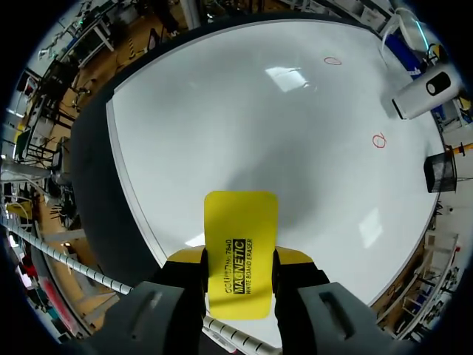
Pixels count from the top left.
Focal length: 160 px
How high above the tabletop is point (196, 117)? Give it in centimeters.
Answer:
0.0
